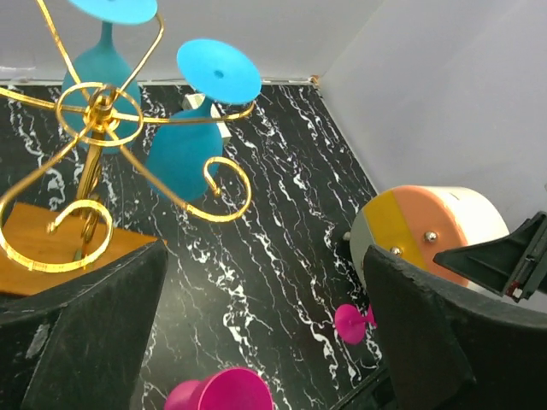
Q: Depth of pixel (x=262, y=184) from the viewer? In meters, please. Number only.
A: 0.709
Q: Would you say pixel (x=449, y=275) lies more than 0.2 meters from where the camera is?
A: yes
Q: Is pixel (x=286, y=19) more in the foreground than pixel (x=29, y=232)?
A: no
